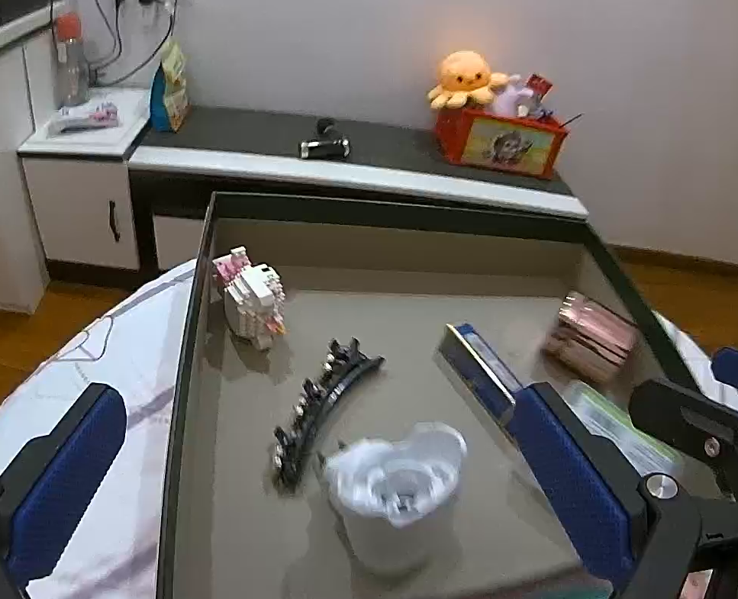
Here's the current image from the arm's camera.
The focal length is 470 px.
How far is the spot at pixel (534, 188) from where the picture was taken?
120.6 centimetres

Compare the spot at pixel (675, 272) with the spot at pixel (243, 201): which one is closer to the camera?
the spot at pixel (243, 201)

Along the viewing direction, how far away is the spot at pixel (102, 288)?
118.8 centimetres

What is the depth value of the spot at pixel (190, 154)?
100.8 centimetres

